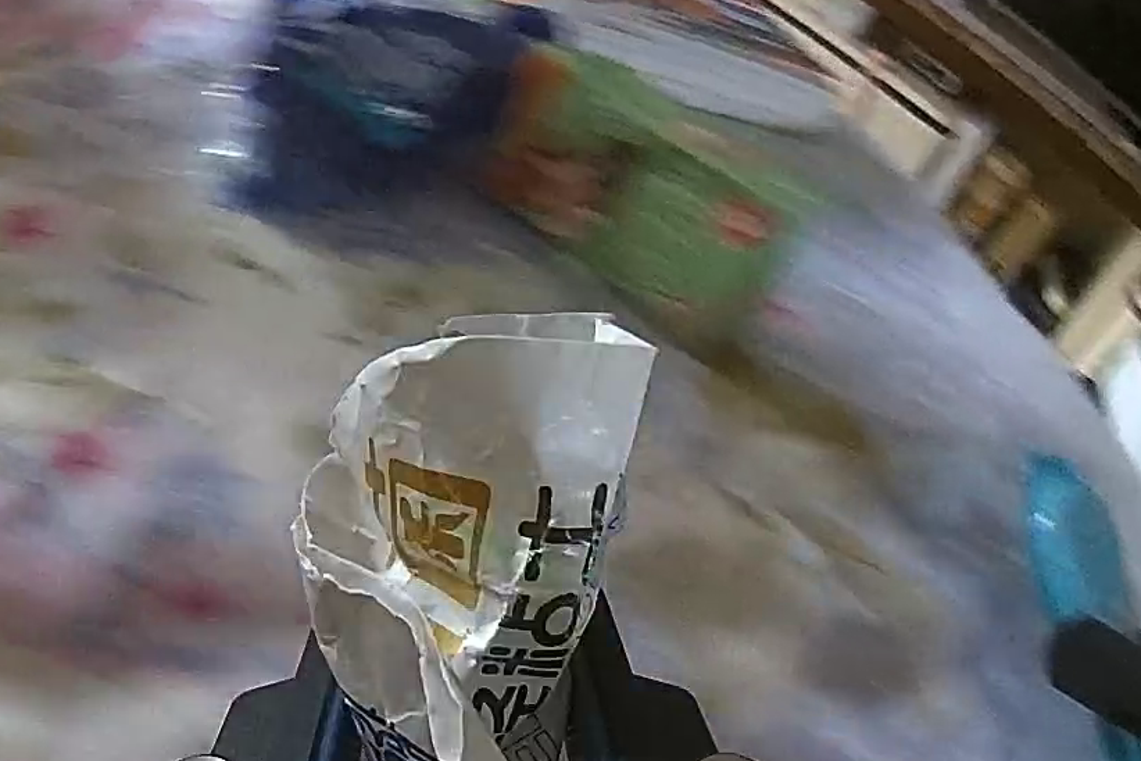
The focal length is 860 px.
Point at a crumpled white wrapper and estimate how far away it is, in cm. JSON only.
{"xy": [474, 560], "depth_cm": 8.4}
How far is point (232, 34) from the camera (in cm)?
25.9
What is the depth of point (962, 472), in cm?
22.2
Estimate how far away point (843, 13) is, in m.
1.21
